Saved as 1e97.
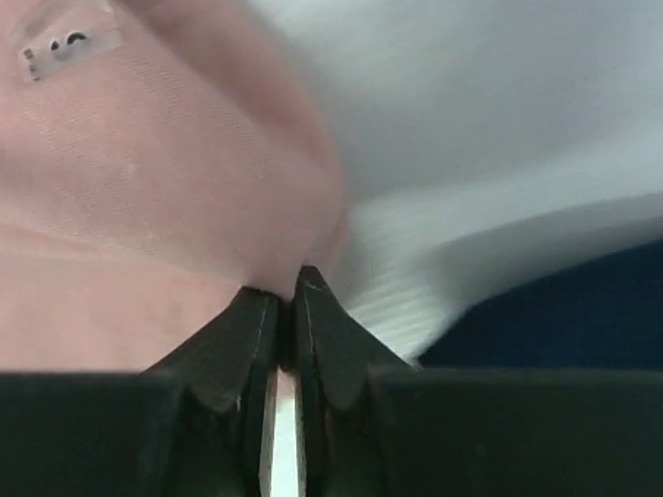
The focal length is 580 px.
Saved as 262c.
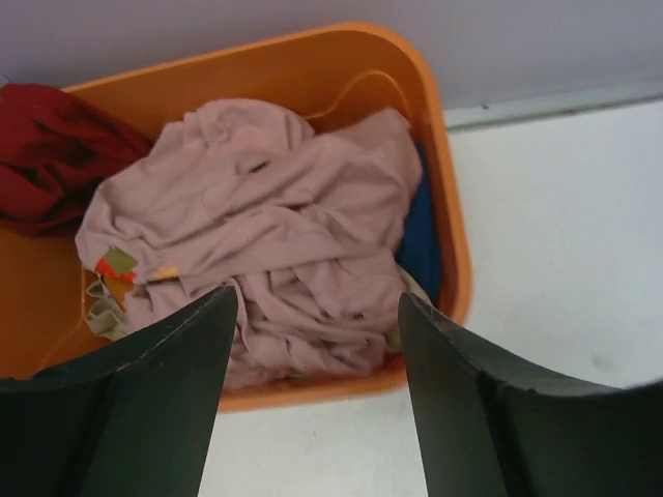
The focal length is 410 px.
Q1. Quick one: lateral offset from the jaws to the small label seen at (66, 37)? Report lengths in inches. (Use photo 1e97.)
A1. The horizontal offset in the image from the tool tip to the small label seen at (66, 37) is 1.8 inches left.

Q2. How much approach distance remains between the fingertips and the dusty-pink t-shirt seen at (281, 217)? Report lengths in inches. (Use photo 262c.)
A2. The axial distance from the jaws to the dusty-pink t-shirt seen at (281, 217) is 5.6 inches.

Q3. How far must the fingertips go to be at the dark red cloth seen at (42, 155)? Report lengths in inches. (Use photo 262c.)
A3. The straight-line distance between the gripper tips and the dark red cloth seen at (42, 155) is 13.6 inches.

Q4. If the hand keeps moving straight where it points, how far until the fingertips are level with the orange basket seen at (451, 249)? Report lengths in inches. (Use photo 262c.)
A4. The approach-axis offset between the TCP and the orange basket seen at (451, 249) is 3.7 inches.

